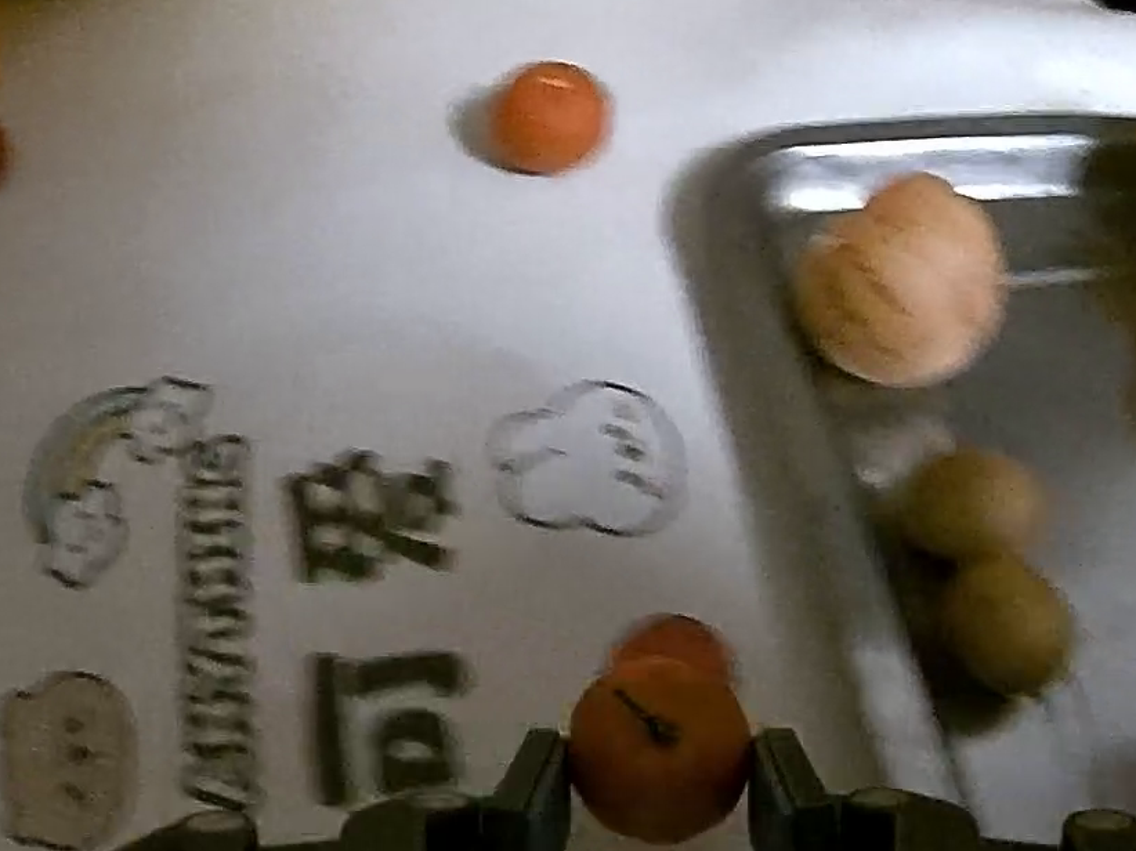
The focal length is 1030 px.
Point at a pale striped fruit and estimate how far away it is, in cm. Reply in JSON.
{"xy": [898, 297], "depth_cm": 21.1}
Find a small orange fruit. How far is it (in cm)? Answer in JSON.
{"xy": [655, 753], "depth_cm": 14.2}
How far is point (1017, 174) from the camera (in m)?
0.284
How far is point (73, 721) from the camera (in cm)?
18.7
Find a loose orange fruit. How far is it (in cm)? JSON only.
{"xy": [550, 113], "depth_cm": 25.7}
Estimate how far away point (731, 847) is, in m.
0.189
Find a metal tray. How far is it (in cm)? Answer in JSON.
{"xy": [1104, 435], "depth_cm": 24.4}
